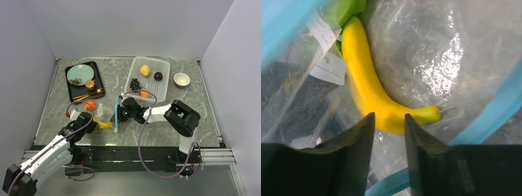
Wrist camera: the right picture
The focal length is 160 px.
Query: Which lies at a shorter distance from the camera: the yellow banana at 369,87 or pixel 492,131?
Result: pixel 492,131
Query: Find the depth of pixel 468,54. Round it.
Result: 12 cm
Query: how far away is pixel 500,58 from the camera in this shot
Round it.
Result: 11 cm
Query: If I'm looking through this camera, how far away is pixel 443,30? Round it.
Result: 14 cm
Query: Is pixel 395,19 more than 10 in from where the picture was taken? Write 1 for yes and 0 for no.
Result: 0
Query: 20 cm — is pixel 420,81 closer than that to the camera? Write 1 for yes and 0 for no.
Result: 1
